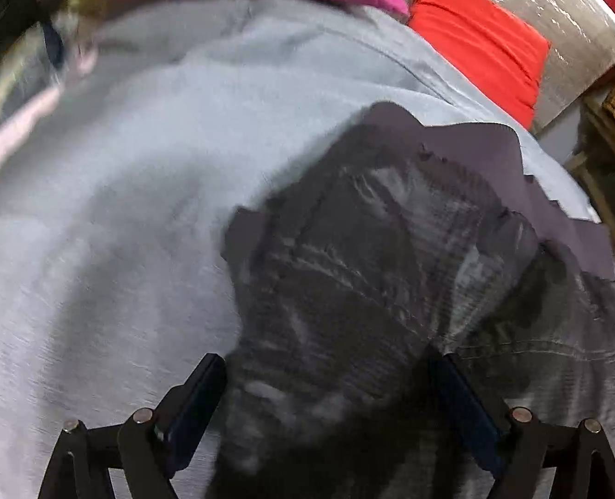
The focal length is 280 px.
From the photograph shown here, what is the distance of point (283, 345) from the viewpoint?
95 millimetres

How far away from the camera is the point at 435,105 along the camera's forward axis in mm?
285

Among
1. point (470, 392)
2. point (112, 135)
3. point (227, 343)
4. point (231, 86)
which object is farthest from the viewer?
point (231, 86)

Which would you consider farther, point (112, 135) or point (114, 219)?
point (112, 135)

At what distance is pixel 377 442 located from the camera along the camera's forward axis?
8.0cm

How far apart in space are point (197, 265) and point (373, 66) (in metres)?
0.298

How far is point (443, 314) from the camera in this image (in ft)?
0.354

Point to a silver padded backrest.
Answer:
(557, 12)

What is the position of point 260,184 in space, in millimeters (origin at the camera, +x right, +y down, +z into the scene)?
(-28, -39, 164)

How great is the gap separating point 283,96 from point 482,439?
0.850 ft

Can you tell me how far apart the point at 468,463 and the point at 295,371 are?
78mm

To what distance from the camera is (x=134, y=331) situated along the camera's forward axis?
0.348 feet

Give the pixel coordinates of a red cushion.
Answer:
(479, 41)

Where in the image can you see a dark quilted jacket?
(377,262)

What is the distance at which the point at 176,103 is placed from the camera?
7.34 inches

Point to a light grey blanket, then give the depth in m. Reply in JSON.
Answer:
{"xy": [123, 192], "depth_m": 0.137}

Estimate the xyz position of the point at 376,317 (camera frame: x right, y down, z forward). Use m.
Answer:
(0.026, 0.025, 0.101)

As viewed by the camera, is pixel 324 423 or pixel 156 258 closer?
pixel 324 423

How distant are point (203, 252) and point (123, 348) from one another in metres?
0.061

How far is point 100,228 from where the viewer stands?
0.405 ft

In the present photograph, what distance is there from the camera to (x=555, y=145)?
2.225 ft
